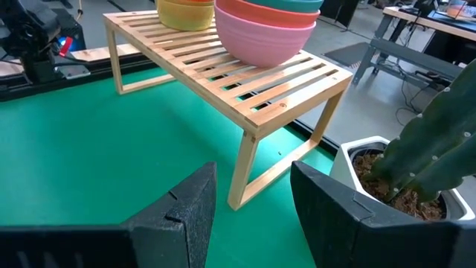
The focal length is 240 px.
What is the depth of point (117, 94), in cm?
60.1
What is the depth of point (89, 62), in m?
0.659
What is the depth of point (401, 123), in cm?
205.0
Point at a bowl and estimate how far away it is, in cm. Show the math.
Pixel: (263, 45)
Edges: (217, 32), (302, 46)
Span in pixels = sqrt((302 - 217)**2 + (46 - 32)**2) = 86 px
Physical span ~ 12.8 cm
Distance from the camera = focal length * physical span / span in pixels = 240 * 12.8 / 86 = 35.7 cm
